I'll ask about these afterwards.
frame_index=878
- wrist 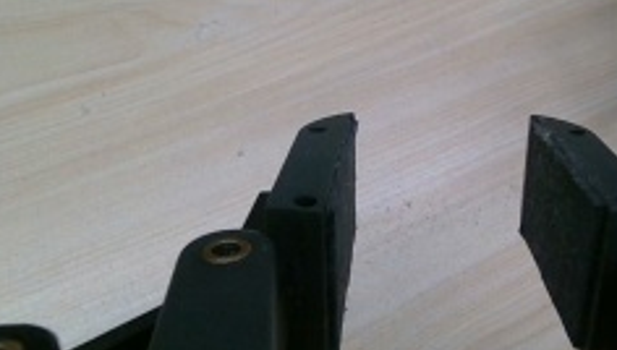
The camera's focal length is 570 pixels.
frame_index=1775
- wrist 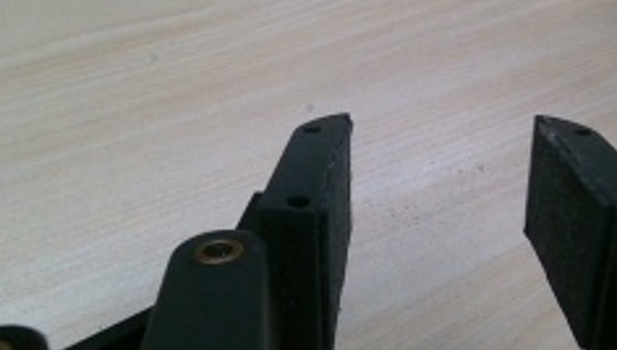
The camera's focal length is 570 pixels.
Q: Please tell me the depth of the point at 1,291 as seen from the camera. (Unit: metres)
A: Roughly 0.150 meters.
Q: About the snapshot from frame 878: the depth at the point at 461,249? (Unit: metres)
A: Roughly 0.173 meters.
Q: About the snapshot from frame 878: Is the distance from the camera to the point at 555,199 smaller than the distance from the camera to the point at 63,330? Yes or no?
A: Yes.
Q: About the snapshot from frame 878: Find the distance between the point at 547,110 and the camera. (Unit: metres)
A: Roughly 0.207 meters.
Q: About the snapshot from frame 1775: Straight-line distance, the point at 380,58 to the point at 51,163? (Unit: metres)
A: Roughly 0.106 meters.
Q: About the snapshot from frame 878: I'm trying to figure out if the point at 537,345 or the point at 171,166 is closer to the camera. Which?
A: The point at 537,345.
